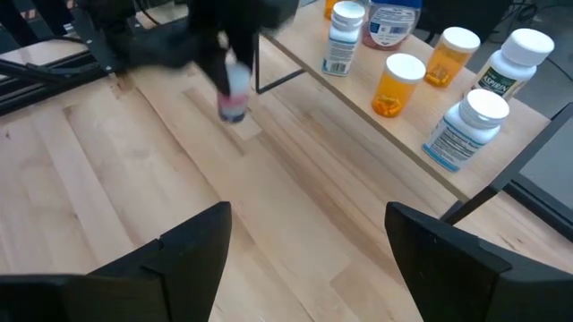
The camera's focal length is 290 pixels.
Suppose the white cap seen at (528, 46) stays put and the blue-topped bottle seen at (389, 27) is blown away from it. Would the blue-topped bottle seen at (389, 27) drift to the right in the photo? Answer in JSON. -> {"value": "no"}
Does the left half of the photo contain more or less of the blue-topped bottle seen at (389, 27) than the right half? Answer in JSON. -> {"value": "less"}
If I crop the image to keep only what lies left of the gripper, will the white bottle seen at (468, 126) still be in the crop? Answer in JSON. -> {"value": "no"}
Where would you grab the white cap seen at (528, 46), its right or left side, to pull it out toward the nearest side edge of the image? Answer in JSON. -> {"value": "right"}
